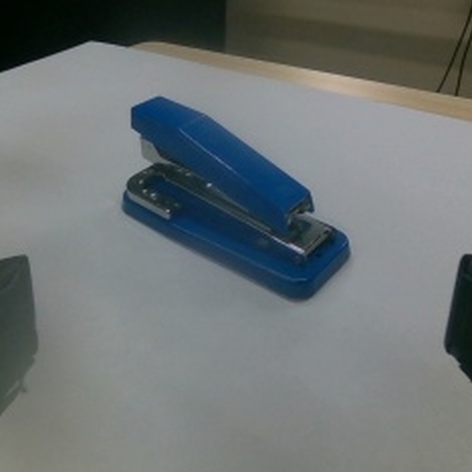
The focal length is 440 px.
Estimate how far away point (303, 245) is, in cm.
20.5
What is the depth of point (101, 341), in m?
0.193
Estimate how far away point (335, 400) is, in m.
0.164
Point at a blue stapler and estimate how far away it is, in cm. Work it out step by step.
Position in the image: (214, 196)
Edges: (143, 153), (346, 258)
Size in pixels = √((346 - 143)² + (258 - 153)²) = 229 px
True size ≈ 13.0 cm
Depth = focal length · true size / size in pixels = 440 · 13.0 / 229 = 25.0 cm
